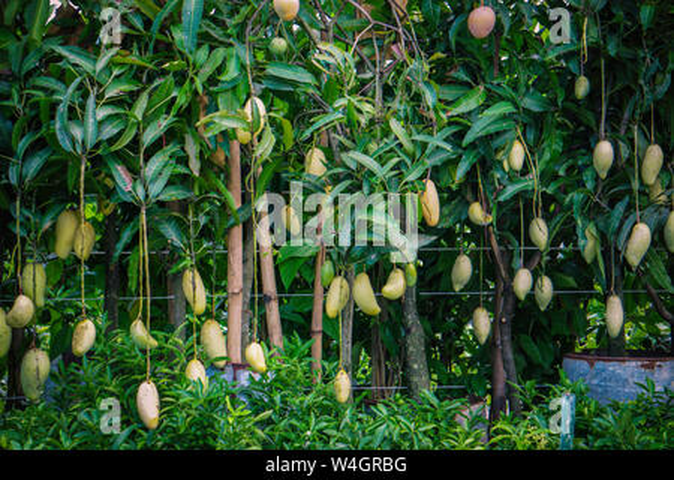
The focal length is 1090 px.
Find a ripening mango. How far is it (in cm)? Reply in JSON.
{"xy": [35, 372], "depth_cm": 254.9}
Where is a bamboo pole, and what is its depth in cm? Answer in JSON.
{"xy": [234, 258], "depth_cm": 278.8}
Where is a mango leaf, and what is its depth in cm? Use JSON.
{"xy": [63, 119], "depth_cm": 242.4}
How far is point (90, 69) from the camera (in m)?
2.500
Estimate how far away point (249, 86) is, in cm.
258.1
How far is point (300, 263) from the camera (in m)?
3.379
